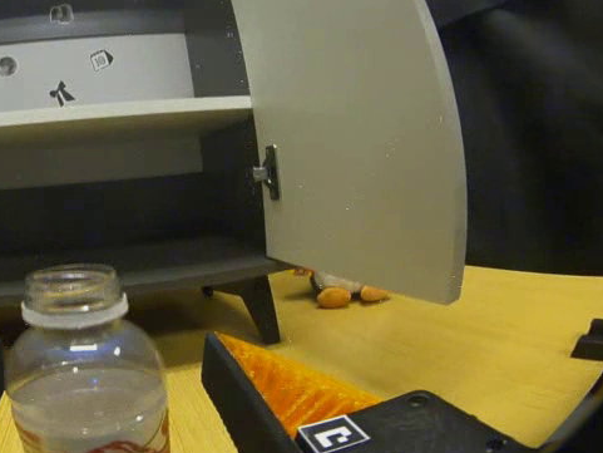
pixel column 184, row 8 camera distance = 57.9 centimetres
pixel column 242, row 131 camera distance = 48.0 centimetres
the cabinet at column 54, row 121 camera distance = 32.4 centimetres
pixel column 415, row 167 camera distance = 26.3 centimetres
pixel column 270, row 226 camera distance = 44.9 centimetres
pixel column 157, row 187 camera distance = 61.8 centimetres
